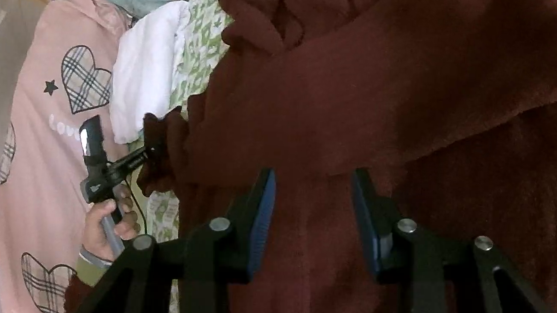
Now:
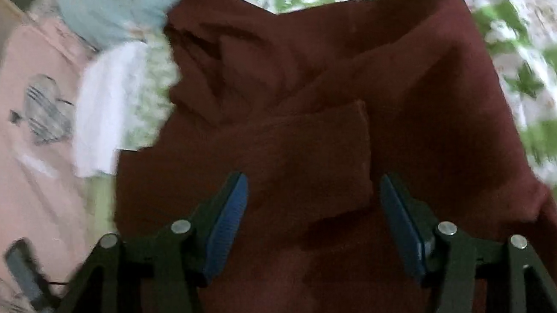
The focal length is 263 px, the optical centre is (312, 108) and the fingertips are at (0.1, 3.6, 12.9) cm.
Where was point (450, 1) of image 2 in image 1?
out of view
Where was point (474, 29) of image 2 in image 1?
out of view
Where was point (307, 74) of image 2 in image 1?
out of view
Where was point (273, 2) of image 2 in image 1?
out of view
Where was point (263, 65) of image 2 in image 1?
out of view
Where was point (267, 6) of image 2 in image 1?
out of view
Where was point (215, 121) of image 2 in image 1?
[280, 49]
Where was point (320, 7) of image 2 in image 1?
out of view
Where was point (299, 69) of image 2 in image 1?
out of view
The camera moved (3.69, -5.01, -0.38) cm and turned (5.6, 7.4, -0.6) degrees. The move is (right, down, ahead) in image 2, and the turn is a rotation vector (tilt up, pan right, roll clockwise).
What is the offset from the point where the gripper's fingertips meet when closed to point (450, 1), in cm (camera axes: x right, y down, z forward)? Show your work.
Match in image 1: out of view, so can't triangulate
Depth ≈ 15.7 cm
Right of the camera ≈ 9.9 cm
Down from the camera ≈ -7.6 cm
Offset = (right, down, depth) - fingertips = (9.9, -7.6, 15.7) - (0.1, 3.6, 12.9) = (9.8, -11.2, 2.8) cm
Is that point where the fingertips would close? no
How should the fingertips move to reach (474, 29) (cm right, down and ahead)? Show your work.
Match in image 1: out of view, so can't triangulate
Depth ≈ 14.3 cm
Right of the camera ≈ 10.7 cm
Down from the camera ≈ -5.2 cm
Offset = (right, down, depth) - fingertips = (10.7, -5.2, 14.3) - (0.1, 3.6, 12.9) = (10.6, -8.8, 1.4) cm
Is that point where the fingertips would close? no
